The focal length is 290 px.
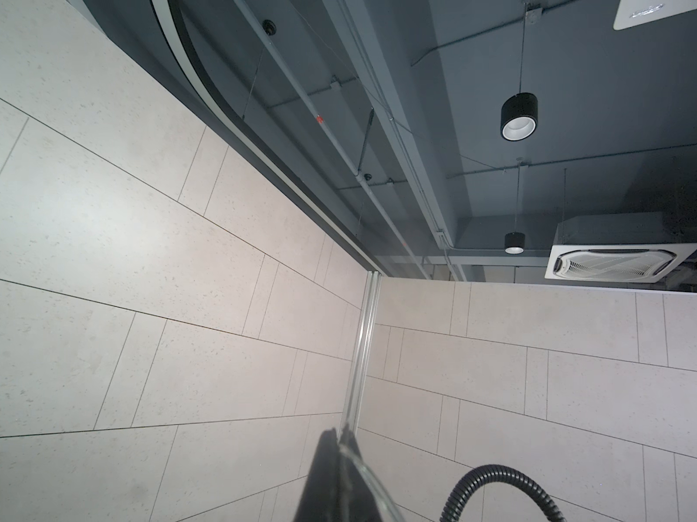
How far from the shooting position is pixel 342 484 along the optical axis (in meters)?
0.07

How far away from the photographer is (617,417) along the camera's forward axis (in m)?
0.55

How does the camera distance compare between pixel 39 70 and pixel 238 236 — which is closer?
pixel 39 70

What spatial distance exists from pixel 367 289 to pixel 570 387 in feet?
1.58

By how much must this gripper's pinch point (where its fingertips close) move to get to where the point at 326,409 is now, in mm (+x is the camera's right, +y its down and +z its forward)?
(-46, 258, 548)

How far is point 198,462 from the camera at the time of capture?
15.23 inches

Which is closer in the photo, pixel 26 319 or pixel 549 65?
pixel 26 319

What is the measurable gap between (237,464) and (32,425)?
274 millimetres

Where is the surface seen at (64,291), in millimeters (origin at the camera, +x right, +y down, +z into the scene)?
(-275, 28, 272)

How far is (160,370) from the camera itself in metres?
0.34

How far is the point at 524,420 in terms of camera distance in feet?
1.98

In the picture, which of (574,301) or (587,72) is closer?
(574,301)

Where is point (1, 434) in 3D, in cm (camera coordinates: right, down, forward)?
(-30.3, 14.1, 23.7)

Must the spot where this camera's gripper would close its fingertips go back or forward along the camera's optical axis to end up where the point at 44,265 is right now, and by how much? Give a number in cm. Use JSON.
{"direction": "forward", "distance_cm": 16.7}

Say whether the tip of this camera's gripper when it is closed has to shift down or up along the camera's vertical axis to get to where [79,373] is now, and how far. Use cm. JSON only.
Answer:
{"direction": "down", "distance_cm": 5.2}

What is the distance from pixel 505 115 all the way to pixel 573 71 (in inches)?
30.83

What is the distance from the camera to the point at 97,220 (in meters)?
0.29

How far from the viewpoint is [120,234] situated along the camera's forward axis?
0.31 metres

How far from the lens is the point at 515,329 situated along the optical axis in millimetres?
667

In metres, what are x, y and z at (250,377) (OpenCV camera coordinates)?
(-0.157, 0.175, 0.457)

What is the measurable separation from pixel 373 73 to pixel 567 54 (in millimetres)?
1195

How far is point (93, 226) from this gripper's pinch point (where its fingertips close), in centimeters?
33.4

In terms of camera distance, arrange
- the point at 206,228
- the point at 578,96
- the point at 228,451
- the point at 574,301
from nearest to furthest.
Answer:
the point at 206,228 → the point at 228,451 → the point at 574,301 → the point at 578,96

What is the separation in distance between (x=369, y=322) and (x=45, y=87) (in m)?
0.71

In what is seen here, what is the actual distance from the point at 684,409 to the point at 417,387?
460 millimetres

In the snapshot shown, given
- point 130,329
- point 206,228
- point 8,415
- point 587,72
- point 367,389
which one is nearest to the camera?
point 8,415

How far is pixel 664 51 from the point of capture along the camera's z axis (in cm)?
173.1
